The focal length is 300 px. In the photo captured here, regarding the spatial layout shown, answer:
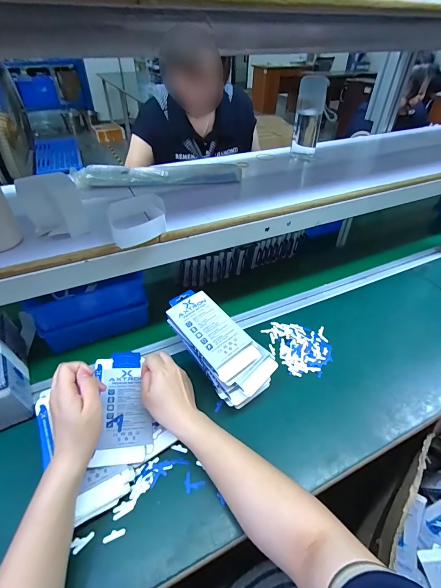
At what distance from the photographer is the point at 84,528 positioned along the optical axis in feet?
1.201

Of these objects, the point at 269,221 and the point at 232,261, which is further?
the point at 232,261

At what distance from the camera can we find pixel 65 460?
0.348 m

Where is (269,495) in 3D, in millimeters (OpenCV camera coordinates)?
(57, 235, 351)

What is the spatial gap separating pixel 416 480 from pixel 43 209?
0.683m

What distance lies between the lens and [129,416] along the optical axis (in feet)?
1.503

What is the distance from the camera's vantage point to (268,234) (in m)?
0.548

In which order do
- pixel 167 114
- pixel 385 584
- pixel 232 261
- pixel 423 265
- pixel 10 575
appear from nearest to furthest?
pixel 385 584
pixel 10 575
pixel 232 261
pixel 423 265
pixel 167 114

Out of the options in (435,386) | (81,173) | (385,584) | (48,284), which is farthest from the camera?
(81,173)

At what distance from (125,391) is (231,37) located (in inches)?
34.55

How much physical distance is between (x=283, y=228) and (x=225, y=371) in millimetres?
277

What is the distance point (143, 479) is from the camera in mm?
415

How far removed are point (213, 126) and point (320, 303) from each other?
2.334ft

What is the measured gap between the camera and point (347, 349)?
0.591m

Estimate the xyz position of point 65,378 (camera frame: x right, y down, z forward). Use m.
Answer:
(-0.193, 0.105, 0.375)

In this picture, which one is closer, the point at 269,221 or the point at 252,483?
the point at 252,483

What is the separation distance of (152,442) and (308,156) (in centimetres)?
67.5

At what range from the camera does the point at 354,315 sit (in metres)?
0.660

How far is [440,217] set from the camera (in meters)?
0.970

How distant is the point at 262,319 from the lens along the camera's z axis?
25.26 inches

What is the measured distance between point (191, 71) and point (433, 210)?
993 mm

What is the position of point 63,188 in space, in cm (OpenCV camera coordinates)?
(-21.2, -14.3, 40.7)

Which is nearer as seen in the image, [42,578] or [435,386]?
[42,578]
